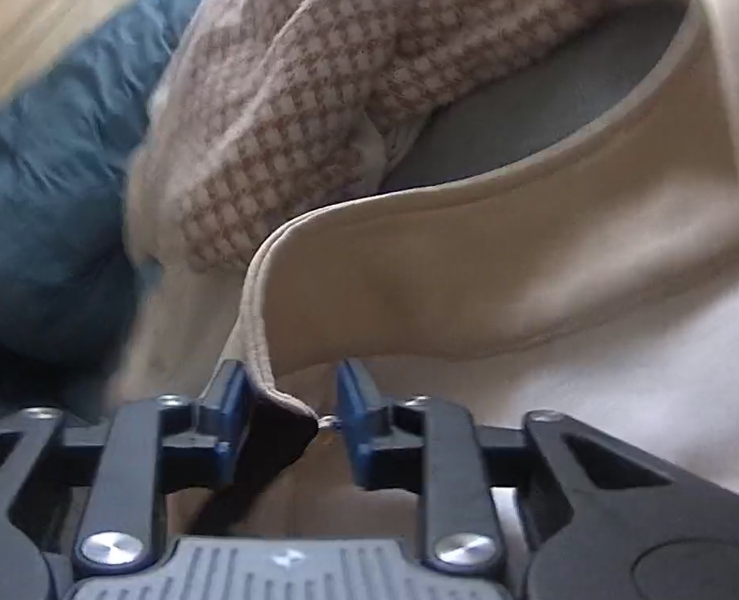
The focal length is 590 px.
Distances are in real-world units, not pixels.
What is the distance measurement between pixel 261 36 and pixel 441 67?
0.123 meters

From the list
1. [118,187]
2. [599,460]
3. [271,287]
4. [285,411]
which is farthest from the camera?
[118,187]

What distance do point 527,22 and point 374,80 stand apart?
8.8cm

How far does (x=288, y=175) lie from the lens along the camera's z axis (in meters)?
0.287

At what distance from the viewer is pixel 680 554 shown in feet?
0.194

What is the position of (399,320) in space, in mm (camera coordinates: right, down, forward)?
(9, 6, 168)

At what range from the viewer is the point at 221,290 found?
359 millimetres

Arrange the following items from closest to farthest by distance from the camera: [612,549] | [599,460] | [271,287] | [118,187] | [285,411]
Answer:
[612,549] → [599,460] → [285,411] → [271,287] → [118,187]

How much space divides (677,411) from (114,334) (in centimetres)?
67.5

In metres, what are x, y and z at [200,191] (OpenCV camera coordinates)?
(-0.084, -0.054, 0.288)

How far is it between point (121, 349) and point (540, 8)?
0.595 m

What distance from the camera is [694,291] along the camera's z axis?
0.386 feet

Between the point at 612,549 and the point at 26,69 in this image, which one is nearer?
the point at 612,549

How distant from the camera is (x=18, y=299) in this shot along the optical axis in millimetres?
604

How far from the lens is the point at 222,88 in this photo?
0.325 meters

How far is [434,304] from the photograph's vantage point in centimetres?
16.5

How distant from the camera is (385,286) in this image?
0.165m

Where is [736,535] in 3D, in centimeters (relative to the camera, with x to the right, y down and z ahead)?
(4.6, 3.0, 6.0)

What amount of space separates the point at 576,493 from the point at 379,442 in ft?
0.119

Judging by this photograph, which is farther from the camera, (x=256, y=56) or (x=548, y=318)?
(x=256, y=56)

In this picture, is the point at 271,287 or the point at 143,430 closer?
the point at 143,430

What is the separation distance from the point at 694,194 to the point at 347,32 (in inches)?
8.00

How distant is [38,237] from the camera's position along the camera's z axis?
24.42 inches
